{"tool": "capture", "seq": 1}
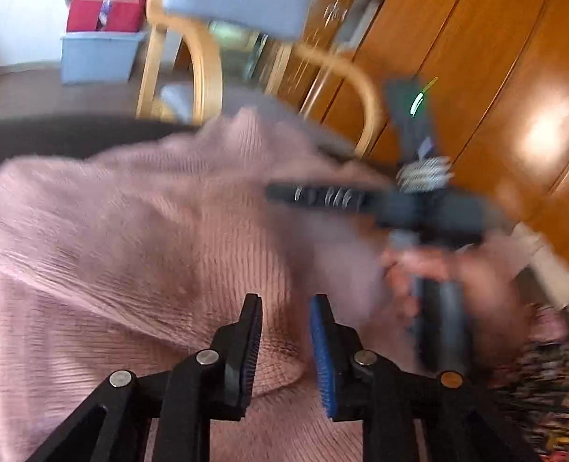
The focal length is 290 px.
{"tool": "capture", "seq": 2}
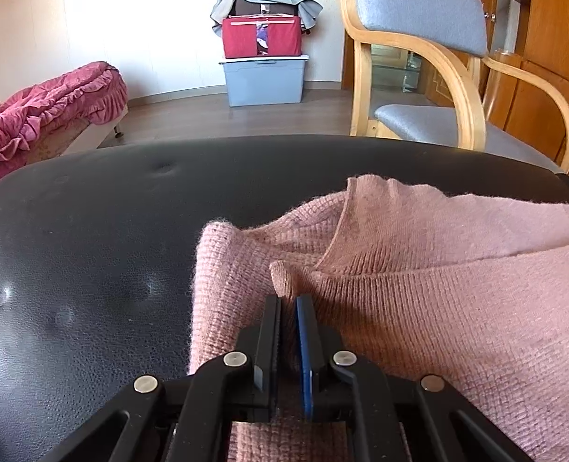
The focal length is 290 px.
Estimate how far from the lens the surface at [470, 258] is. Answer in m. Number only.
0.14

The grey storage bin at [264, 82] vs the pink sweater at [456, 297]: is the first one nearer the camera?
no

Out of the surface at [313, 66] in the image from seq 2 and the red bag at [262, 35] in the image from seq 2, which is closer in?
red bag at [262, 35] in the image from seq 2

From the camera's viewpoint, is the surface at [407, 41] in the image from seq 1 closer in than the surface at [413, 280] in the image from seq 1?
no

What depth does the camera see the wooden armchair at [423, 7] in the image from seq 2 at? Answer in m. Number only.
0.50

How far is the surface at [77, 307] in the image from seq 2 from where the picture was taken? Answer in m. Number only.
0.14

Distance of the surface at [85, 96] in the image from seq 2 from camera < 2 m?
yes

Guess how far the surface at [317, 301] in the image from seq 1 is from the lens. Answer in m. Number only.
0.11

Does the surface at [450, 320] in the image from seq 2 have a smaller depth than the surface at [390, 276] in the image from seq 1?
yes

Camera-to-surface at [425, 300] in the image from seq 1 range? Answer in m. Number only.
0.18

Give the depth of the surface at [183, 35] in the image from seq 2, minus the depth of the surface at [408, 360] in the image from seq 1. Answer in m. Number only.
1.61

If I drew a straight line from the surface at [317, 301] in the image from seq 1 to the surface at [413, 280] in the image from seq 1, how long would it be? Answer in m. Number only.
0.11

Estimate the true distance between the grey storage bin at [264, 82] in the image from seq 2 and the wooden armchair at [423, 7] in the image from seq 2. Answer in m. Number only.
1.44

